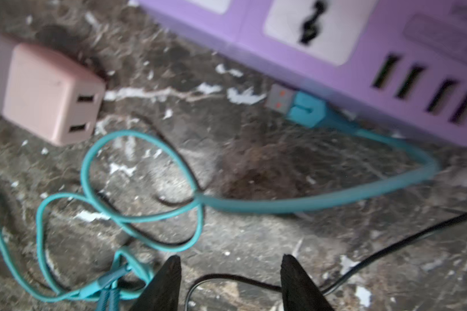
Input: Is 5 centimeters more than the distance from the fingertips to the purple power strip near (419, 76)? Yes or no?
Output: No.
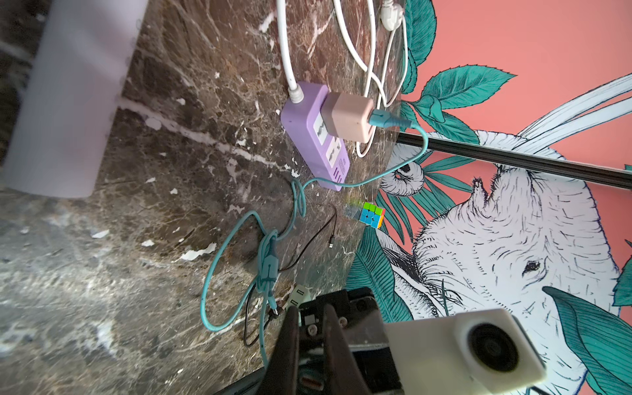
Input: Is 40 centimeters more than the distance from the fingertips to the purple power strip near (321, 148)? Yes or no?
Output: Yes.
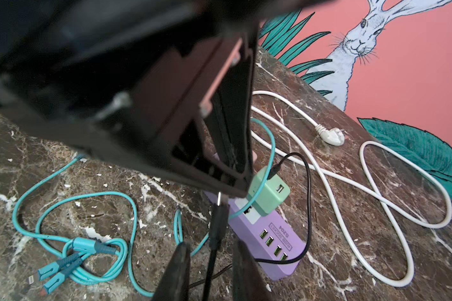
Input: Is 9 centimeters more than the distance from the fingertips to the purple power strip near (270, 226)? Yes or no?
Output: No.
